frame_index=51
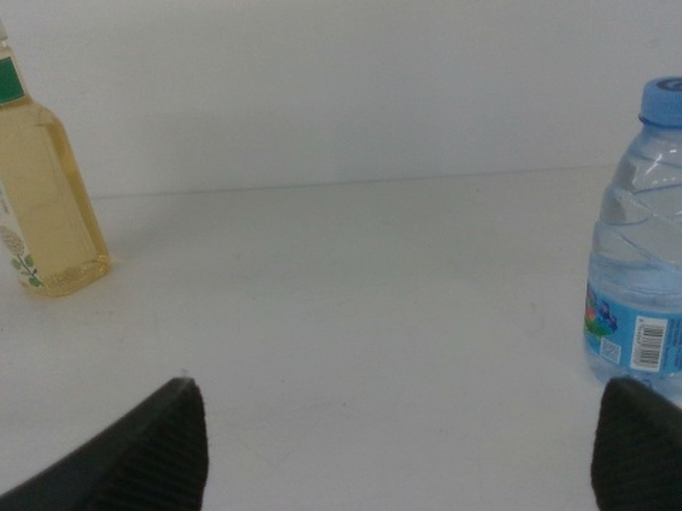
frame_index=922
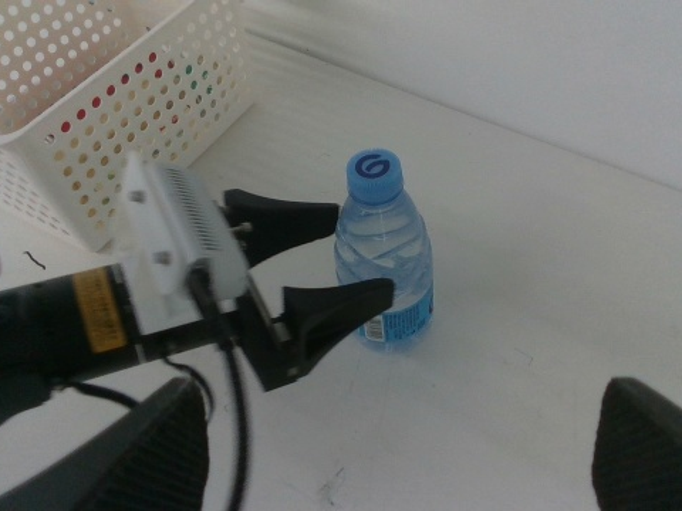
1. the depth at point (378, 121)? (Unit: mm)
640 millimeters
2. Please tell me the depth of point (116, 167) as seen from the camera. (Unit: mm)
535 millimeters
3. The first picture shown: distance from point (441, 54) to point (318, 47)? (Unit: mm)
110 millimeters
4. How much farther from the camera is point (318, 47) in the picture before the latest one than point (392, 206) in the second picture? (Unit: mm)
219 millimeters
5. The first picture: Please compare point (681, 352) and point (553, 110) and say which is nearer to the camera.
Point (681, 352)
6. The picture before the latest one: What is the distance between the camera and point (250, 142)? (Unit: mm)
636 millimeters
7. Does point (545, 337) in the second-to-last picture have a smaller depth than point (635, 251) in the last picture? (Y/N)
Y
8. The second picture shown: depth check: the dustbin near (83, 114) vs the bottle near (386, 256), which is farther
The dustbin
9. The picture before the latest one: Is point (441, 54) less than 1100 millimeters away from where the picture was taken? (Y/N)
Y
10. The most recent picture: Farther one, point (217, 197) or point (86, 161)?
Point (217, 197)
